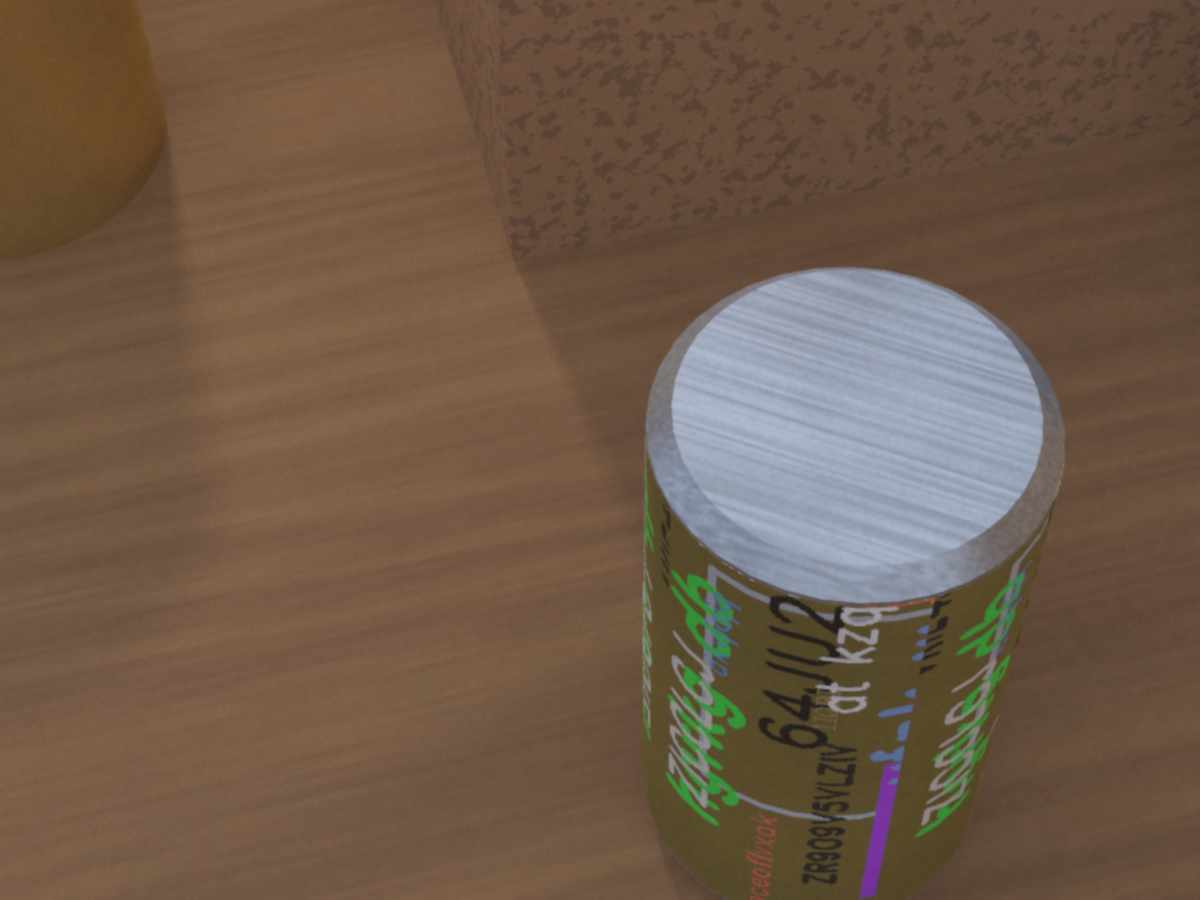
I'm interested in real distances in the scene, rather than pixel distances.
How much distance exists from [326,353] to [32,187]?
0.255 feet

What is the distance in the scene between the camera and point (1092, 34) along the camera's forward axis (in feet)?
1.72

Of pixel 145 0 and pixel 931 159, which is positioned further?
pixel 145 0

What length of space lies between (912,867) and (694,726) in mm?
60

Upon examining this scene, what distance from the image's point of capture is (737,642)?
361 millimetres

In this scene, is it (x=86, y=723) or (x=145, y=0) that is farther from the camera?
(x=145, y=0)

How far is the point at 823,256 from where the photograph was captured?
537mm

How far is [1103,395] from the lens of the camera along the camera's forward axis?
51.2 cm

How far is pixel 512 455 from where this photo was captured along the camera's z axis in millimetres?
504

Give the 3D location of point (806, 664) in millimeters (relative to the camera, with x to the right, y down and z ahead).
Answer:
(32, 34, 357)

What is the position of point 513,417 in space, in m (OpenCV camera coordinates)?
(-0.019, -0.007, 0.510)

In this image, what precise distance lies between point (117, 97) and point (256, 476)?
97 millimetres

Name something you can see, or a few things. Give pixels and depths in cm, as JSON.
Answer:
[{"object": "can", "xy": [836, 578], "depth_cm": 34.1}]

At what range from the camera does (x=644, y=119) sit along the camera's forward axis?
510 millimetres

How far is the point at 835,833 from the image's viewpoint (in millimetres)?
402

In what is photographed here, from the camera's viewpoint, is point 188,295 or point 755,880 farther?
point 188,295

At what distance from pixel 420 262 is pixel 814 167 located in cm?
9.5

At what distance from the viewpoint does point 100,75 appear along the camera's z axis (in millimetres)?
516
